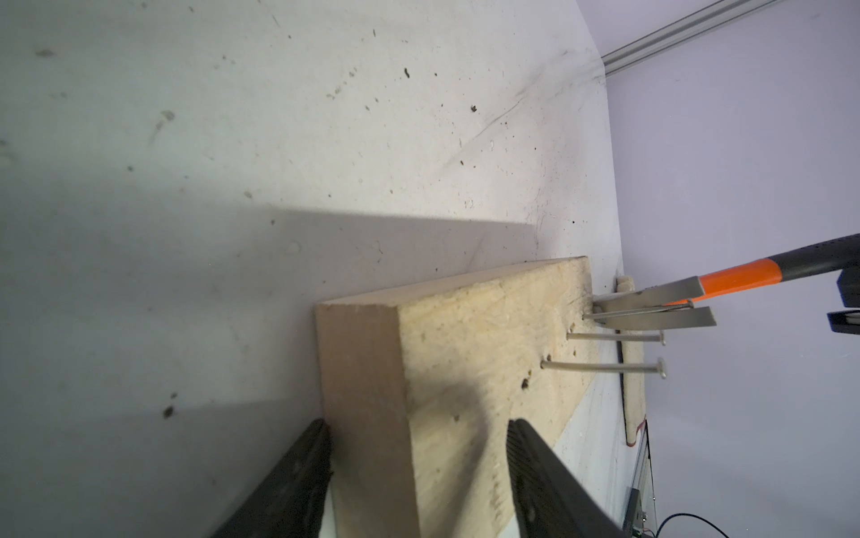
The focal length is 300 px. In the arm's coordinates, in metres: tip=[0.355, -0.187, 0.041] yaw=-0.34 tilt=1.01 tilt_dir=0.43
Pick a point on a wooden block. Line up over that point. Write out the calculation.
Wooden block: pixel (431, 352)
Going straight down, the gripper lands at: (423, 436)
Offset right in the picture ≈ -0.012 m, after correcting for the viewing angle (in raw pixels, the point is right of the landing spot)
Offset up in the picture ≈ 0.025 m
Picture right, in the arm's axes = (cos(yaw), sin(yaw)) = (cos(-0.34), sin(-0.34)) = (0.943, -0.333)
Picture up, in the arm's axes = (-sin(yaw), cos(yaw)) = (0.333, 0.943)
Move = offset right × picture right + offset up × picture up = -0.012 × (0.943, -0.333) + 0.025 × (0.333, 0.943) = (-0.003, 0.028) m
New position = tip + move = (0.355, -0.187) + (-0.003, 0.028) = (0.352, -0.159) m
Distance to move = √((-0.003)² + 0.028²) = 0.028 m
Already lined up (within 0.02 m)? 0.028 ≥ 0.02, so no
